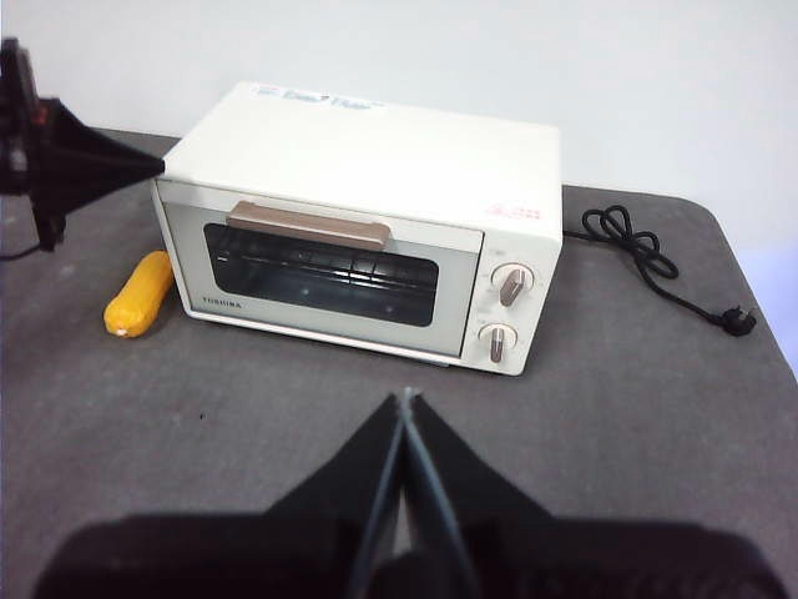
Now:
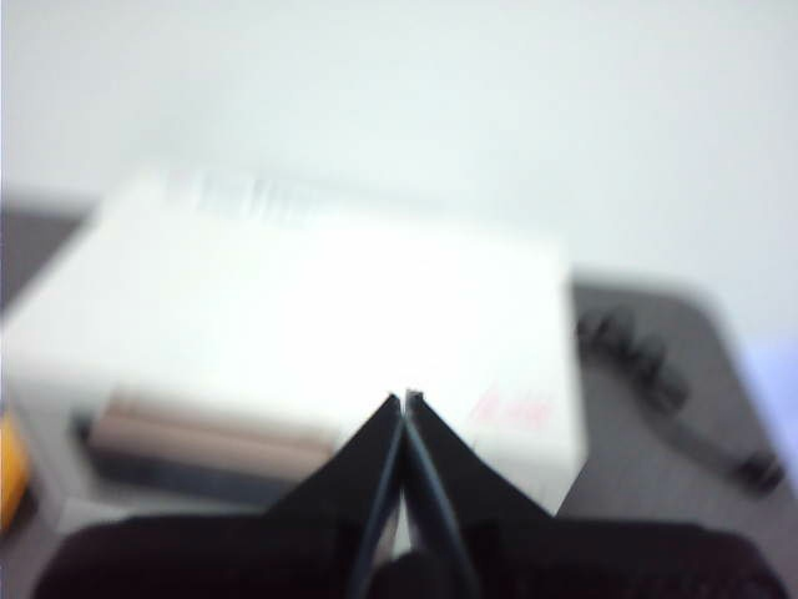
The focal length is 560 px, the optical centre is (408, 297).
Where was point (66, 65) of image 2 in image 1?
[164, 28]
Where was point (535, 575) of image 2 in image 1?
on the gripper
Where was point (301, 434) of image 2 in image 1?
[365, 228]
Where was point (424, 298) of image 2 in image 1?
[448, 155]
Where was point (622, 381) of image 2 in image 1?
[621, 260]
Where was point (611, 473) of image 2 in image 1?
[607, 321]
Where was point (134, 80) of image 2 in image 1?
[216, 38]
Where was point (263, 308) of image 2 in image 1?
[334, 161]
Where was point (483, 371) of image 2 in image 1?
[489, 193]
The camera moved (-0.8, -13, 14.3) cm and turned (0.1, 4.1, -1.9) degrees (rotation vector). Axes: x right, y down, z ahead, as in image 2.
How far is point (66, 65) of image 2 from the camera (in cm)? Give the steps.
In image 1: (164, 28)
Lens distortion: small
Corrected for the turn = (164, 28) rotated by (-0.1, -4.1, 1.9) degrees = (124, 11)
Parallax in x = 124 − 66 = 58 px
Pixels from centre = 124 − 408 = -284 px
Depth = (focal length × move right − pixels from centre × move ahead) ÷ parallax = (560 × (-0.8) − (-284) × 14.3) ÷ 58 = (-448 − (-4061.2)) ÷ 58 = 3613.2 ÷ 58 = 62.3 cm
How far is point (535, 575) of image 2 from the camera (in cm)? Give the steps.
In image 1: it moves with the camera, so can't triangulate
Depth by eye ≈ 5.3 cm
